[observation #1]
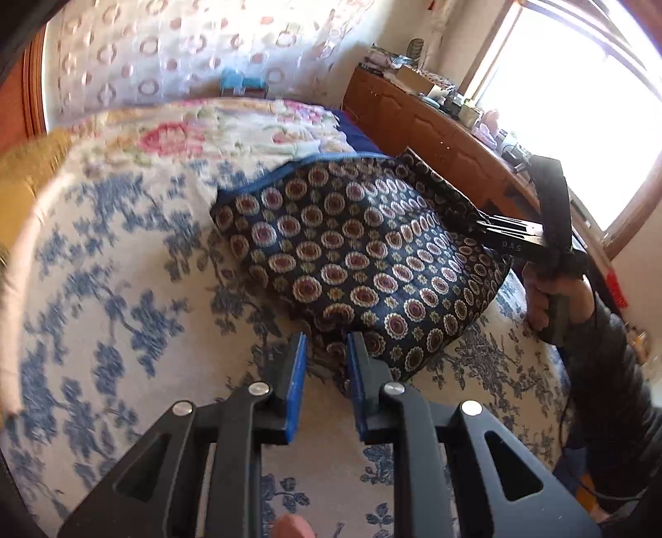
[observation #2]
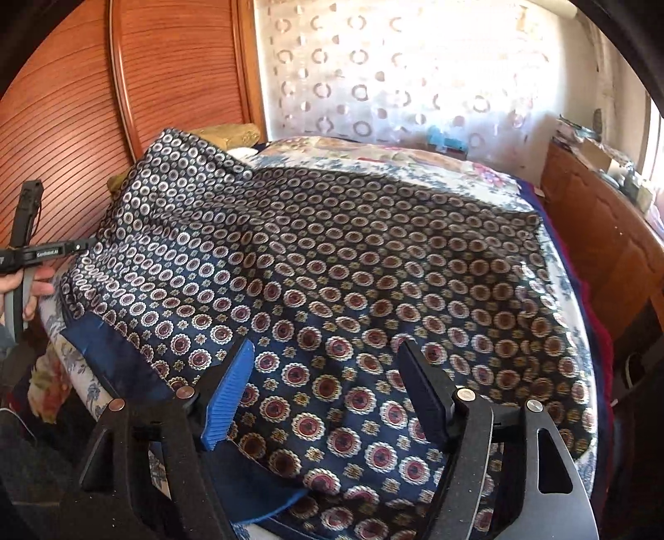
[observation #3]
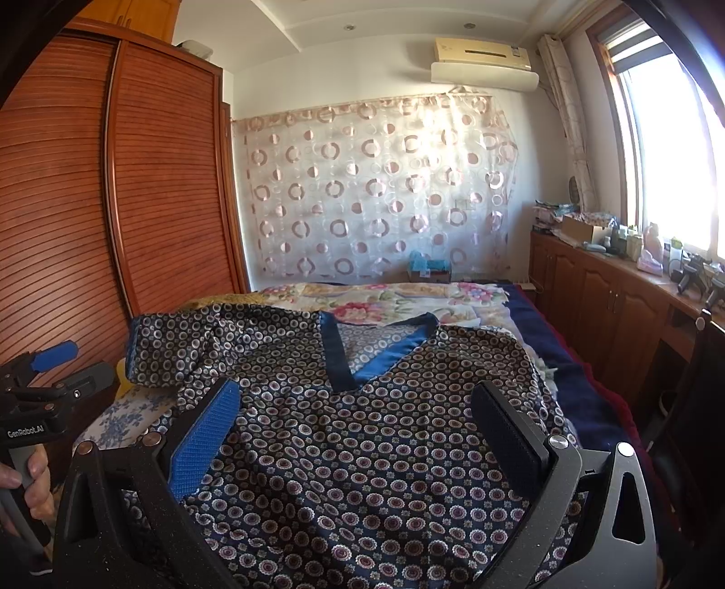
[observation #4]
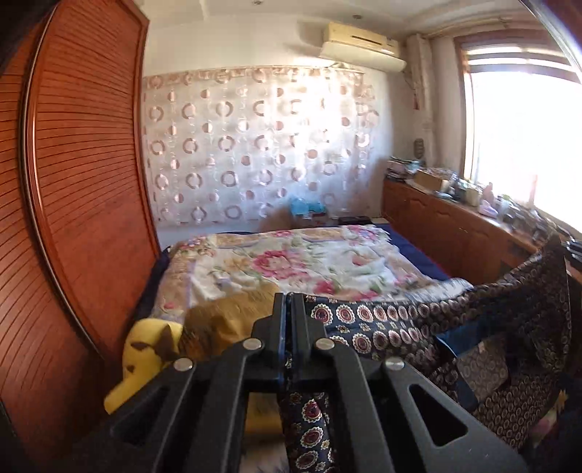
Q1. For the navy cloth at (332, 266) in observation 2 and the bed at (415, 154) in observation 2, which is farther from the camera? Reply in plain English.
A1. Farther: the bed

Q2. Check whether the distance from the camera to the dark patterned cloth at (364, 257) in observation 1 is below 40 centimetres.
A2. yes

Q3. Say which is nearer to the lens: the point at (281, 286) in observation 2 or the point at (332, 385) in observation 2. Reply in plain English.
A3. Closer: the point at (332, 385) in observation 2

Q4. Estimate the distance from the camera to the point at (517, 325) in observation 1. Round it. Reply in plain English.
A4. Its depth is about 25 centimetres.

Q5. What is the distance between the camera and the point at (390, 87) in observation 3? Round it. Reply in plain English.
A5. It's about 169 centimetres away.

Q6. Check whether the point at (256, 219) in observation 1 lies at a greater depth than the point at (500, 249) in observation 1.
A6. no

